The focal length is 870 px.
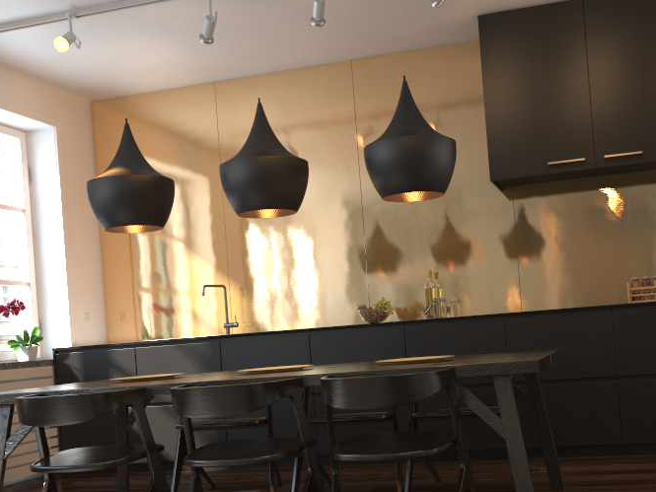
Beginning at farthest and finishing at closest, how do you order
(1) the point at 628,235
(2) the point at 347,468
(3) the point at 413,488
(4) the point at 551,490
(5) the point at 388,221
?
(5) the point at 388,221 > (1) the point at 628,235 > (2) the point at 347,468 > (3) the point at 413,488 > (4) the point at 551,490

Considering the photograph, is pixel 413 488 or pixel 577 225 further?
pixel 577 225

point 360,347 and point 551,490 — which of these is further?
point 360,347

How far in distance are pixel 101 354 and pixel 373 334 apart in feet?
6.40

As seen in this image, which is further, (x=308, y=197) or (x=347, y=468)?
(x=308, y=197)

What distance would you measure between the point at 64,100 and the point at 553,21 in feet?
11.8

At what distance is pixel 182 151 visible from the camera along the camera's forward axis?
6768 mm

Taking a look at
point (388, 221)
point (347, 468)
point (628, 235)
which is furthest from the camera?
point (388, 221)

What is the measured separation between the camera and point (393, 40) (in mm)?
6027

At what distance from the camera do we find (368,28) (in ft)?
18.9

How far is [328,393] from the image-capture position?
3.08 meters

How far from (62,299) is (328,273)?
1.94 metres

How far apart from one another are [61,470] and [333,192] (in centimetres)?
335

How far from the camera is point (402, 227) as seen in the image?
242 inches

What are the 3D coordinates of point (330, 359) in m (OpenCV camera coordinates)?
(0.02, 0.72, 5.52)

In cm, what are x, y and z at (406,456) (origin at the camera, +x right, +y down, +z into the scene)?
(28, 74, 300)

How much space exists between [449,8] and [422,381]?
3.18m

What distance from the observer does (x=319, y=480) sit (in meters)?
3.39

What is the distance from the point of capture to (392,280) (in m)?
6.15

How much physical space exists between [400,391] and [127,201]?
181 cm

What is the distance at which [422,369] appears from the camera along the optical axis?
127 inches

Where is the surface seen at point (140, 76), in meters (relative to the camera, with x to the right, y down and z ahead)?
(-1.33, -1.20, 6.50)

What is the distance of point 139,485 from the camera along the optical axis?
5.33 metres
